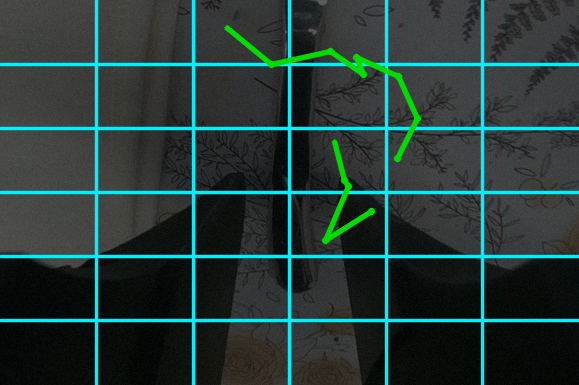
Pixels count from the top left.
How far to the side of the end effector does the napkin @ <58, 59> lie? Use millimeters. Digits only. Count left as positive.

76

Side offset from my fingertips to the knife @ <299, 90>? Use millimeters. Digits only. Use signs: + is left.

-3

